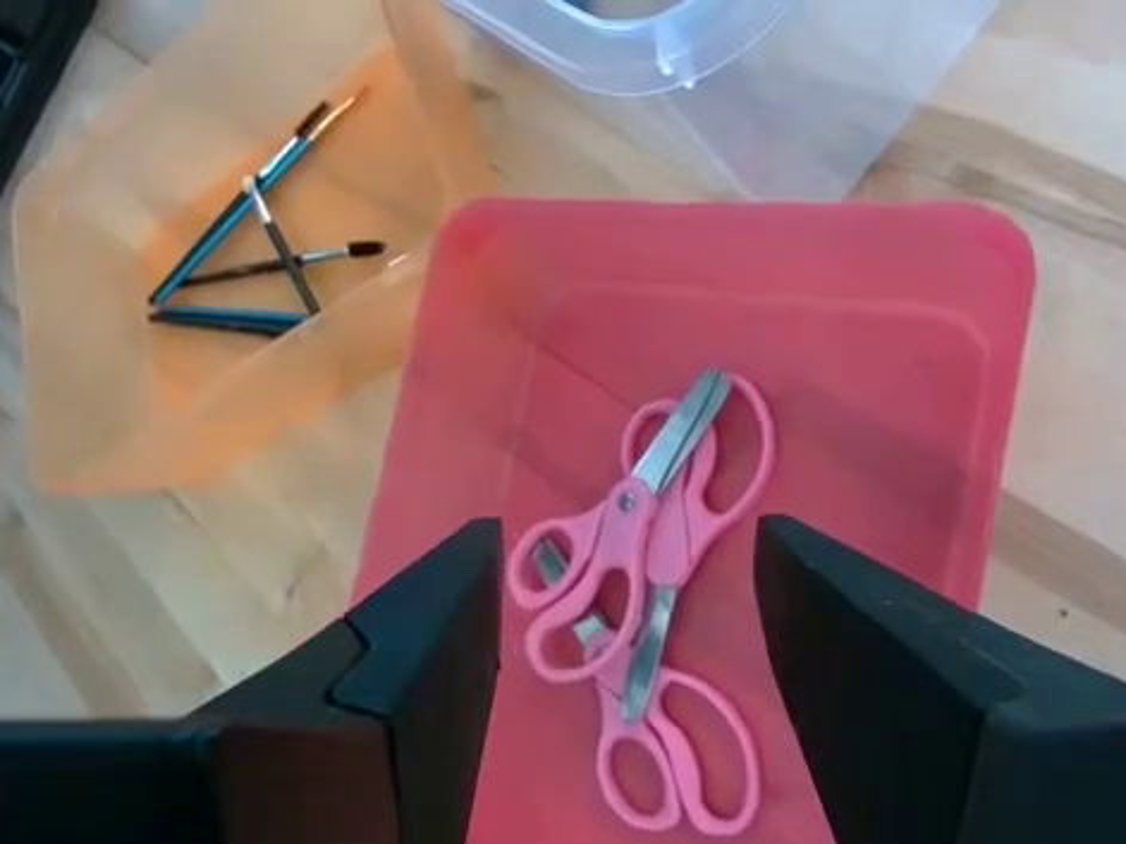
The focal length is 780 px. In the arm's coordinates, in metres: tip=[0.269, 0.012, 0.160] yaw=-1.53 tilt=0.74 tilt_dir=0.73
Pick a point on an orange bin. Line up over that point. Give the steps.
Orange bin: pixel (120, 410)
Spot straight below the gripper: (867, 566)
Offset right in the image ≈ -0.361 m
Offset up in the image ≈ 0.083 m
Image right, in the arm's axes = (cos(yaw), sin(yaw)) = (cos(-1.53), sin(-1.53)) = (0.041, -0.999)
Image up, in the arm's axes = (-sin(yaw), cos(yaw)) = (0.999, 0.041)
Move = offset right × image right + offset up × image up = -0.361 × (0.041, -0.999) + 0.083 × (0.999, 0.041) = (0.068, 0.364) m
Goal = tip + move = (0.269, 0.012) + (0.068, 0.364) = (0.337, 0.376) m
Distance to move = √(0.068² + 0.364²) = 0.370 m
Lined up to begin with (within 0.02 m)? 0.370 ≥ 0.02, so no
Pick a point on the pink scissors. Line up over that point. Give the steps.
Pink scissors: pixel (646, 575)
Spot straight below the gripper: (867, 566)
Offset right in the image ≈ -0.073 m
Offset up in the image ≈ -0.003 m
Image right, in the arm's axes = (cos(yaw), sin(yaw)) = (cos(-1.53), sin(-1.53)) = (0.041, -0.999)
Image up, in the arm's axes = (-sin(yaw), cos(yaw)) = (0.999, 0.041)
Move = offset right × image right + offset up × image up = -0.073 × (0.041, -0.999) + (-0.003) × (0.999, 0.041) = (-0.006, 0.073) m
Goal = tip + move = (0.269, 0.012) + (-0.006, 0.073) = (0.263, 0.085) m
Distance to move = √((-0.006)² + 0.073²) = 0.073 m
Lined up to begin with (within 0.02 m)? 0.073 ≥ 0.02, so no
